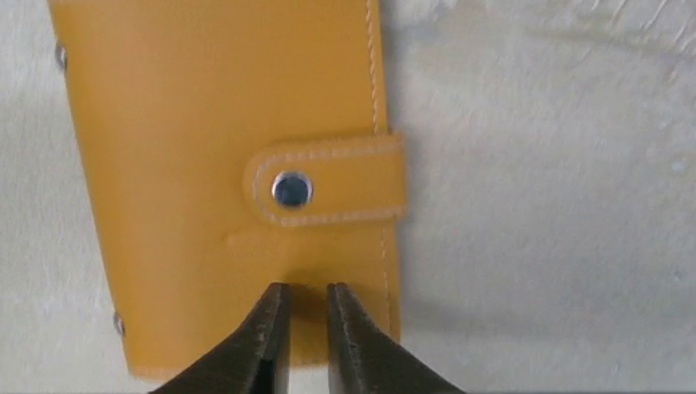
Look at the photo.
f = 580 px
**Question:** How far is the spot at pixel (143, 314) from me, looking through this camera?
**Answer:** 6.1 inches

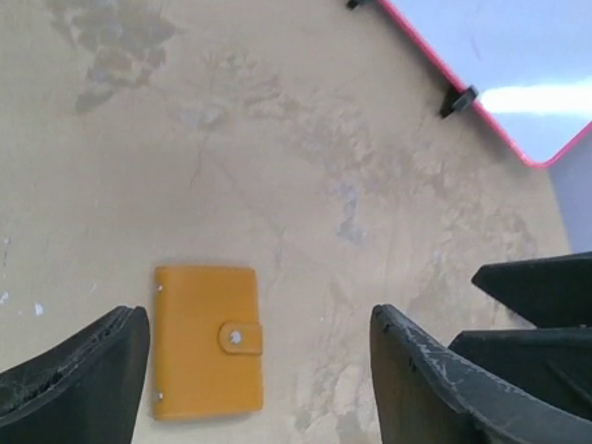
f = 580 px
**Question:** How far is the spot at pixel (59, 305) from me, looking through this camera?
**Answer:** 14.6 inches

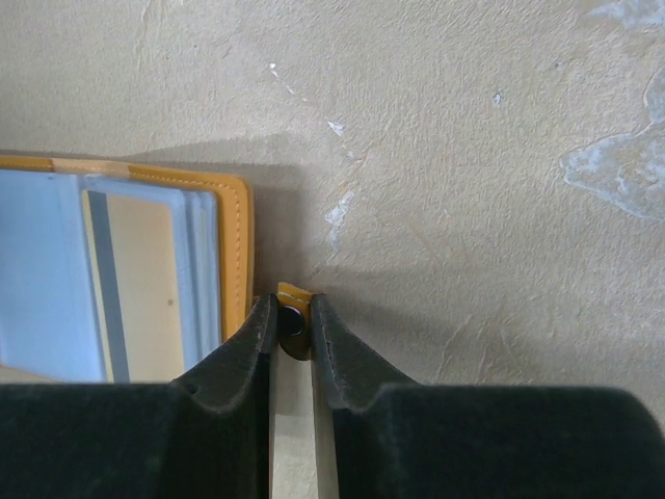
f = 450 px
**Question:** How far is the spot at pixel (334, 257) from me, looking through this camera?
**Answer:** 5.9 inches

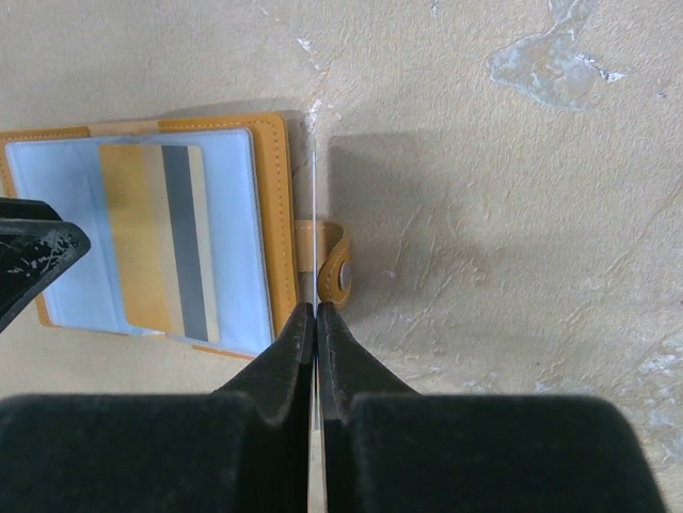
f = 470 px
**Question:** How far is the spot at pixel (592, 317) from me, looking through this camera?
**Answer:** 6.4 inches

